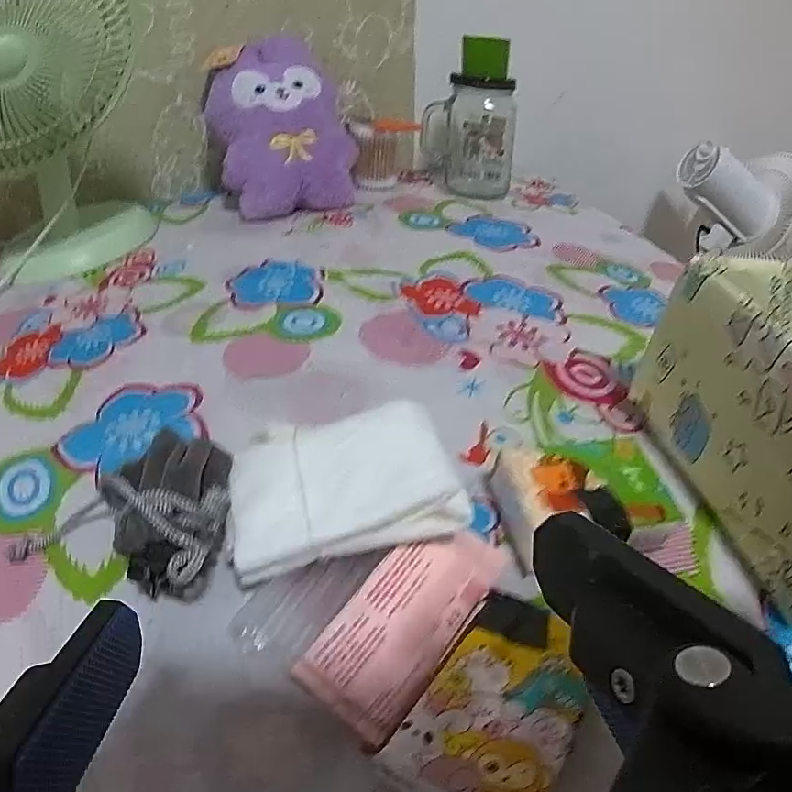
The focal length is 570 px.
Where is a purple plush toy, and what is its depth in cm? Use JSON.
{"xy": [292, 153], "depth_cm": 49.1}
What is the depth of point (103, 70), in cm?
33.5
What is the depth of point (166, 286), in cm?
41.8
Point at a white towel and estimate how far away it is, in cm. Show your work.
Location: (368, 480)
Edges: (231, 515), (450, 460)
Size in the image = sqrt((450 - 231)**2 + (515 - 460)**2) = 226 px
True size ~ 8.5 cm
Depth = focal length * true size / size in the image = 570 * 8.5 / 226 = 21.4 cm
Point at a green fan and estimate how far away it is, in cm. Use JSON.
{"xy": [7, 54], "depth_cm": 27.2}
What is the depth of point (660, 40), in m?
0.600
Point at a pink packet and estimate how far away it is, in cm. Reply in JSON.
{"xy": [384, 646], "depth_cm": 18.0}
